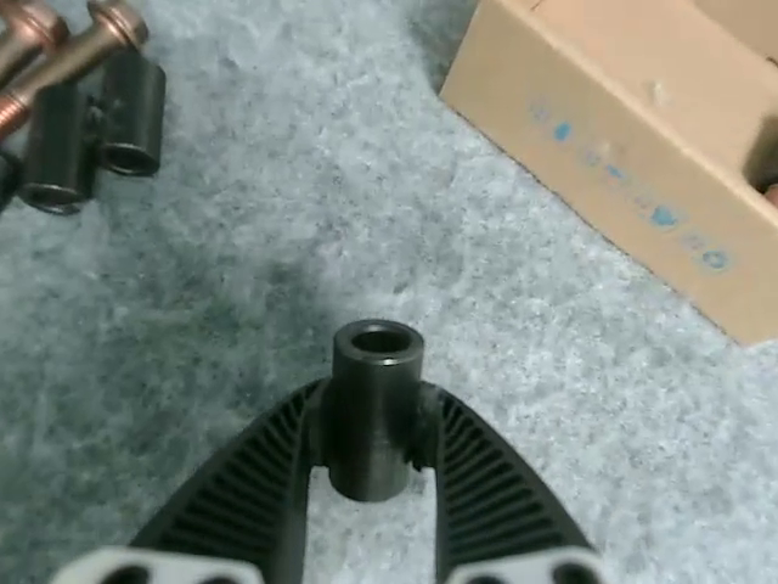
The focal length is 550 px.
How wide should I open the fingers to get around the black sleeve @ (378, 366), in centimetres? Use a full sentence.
A gripper closing on the black sleeve @ (378, 366) needs an opening of about 2.1 centimetres.
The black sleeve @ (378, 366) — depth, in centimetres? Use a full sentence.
The black sleeve @ (378, 366) lies at roughly 10.8 centimetres from the camera.
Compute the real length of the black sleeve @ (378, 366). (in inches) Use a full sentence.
The estimate for the length of the black sleeve @ (378, 366) is 1.6 inches.
